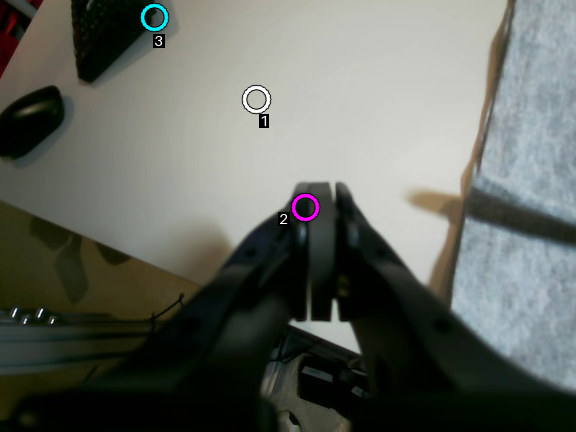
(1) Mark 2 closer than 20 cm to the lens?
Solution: Yes
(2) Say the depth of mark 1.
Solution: 29.7 cm
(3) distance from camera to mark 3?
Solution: 42.0 cm
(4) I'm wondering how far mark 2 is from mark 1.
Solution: 21.7 cm
